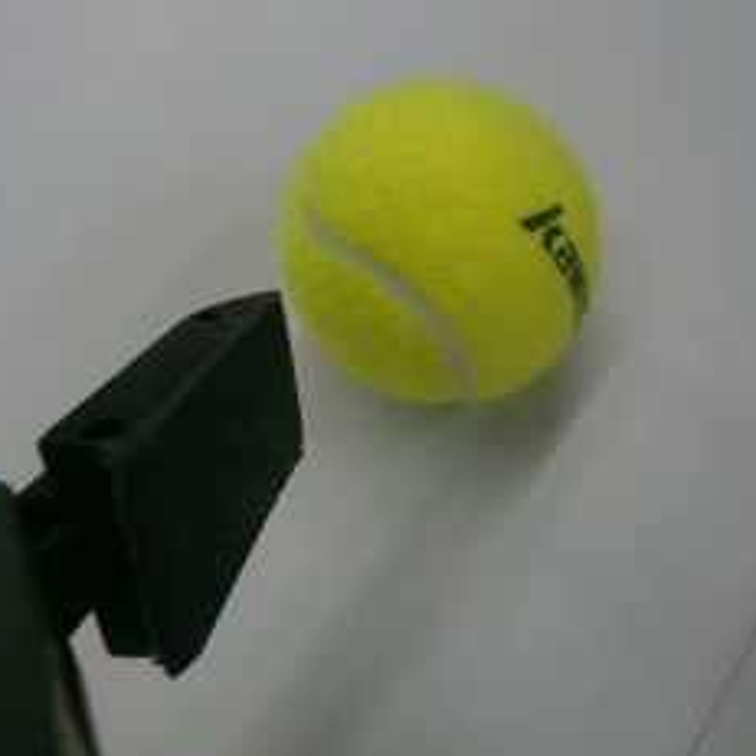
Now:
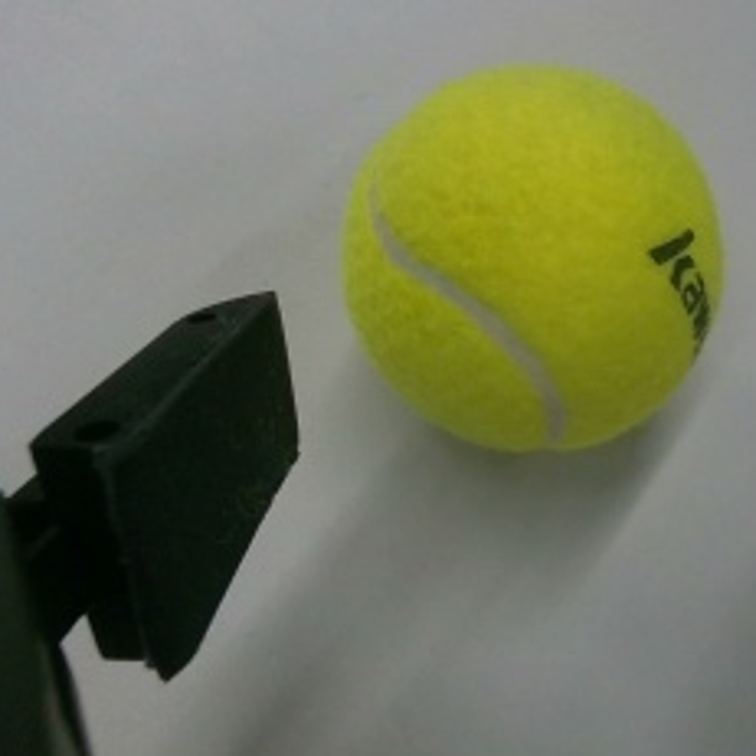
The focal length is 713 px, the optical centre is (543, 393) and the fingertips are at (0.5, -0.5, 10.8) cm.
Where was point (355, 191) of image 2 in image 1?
[287, 188]
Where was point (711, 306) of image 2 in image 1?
[587, 269]
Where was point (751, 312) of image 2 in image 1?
[649, 289]
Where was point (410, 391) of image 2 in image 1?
[336, 349]
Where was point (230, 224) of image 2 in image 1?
[193, 229]
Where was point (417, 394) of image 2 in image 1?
[342, 351]
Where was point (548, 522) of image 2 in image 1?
[471, 470]
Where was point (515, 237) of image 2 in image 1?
[408, 213]
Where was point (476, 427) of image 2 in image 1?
[392, 378]
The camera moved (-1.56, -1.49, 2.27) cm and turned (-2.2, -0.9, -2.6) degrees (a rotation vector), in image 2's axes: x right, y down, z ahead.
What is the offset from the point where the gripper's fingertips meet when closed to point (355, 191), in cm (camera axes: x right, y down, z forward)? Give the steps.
Match in image 1: (287, 188)
Lens distortion: small
Without the rotation = (287, 188) rotated by (2.2, 0.9, 2.6) degrees = (307, 148)
Parallax in x = 307 − 355 = -48 px
Pixels from centre = 307 − 543 = -236 px
Depth = (focal length × move right − pixels from centre × move ahead) ÷ parallax = (713 × (-1.56) − (-236) × 2.27) ÷ (-48) = (-1112.28 − (-535.72)) ÷ (-48) = -576.56 ÷ (-48) = 12.0 cm
Right of the camera = (x − centre x) × depth ÷ focal length = (355 − 543) × 12.0 ÷ 713 = -3.2 cm
Down from the camera = (y − centre y) × depth ÷ focal length = (191 − 393) × 12.0 ÷ 713 = -3.4 cm
From the fingertips = (right, down, depth) − fingertips = (-3.2, -3.4, 12.0) − (0.5, -0.5, 10.8) = (-3.7, -2.9, 1.2) cm
If I closed now, would that point be between the fingertips? no
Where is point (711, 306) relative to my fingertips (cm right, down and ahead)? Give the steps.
Match in image 1: (587, 269)
Lens distortion: small
Without the rotation = (587, 269) rotated by (2.2, 0.9, 2.6) degrees = (605, 243)
Parallax in x = 605 − 711 = -106 px
Pixels from centre = 605 − 543 = 62 px
Depth = (focal length × move right − pixels from centre × move ahead) ÷ parallax = (713 × (-1.56) − 62 × 2.27) ÷ (-106) = (-1112.28 − 140.74) ÷ (-106) = -1253.02 ÷ (-106) = 11.8 cm
Right of the camera = (x − centre x) × depth ÷ focal length = (711 − 543) × 11.8 ÷ 713 = 2.8 cm
Down from the camera = (y − centre y) × depth ÷ focal length = (306 − 393) × 11.8 ÷ 713 = -1.4 cm
From the fingertips = (right, down, depth) − fingertips = (2.8, -1.4, 11.8) − (0.5, -0.5, 10.8) = (2.3, -0.9, 1.0) cm
If I closed now, would that point be between the fingertips? maybe
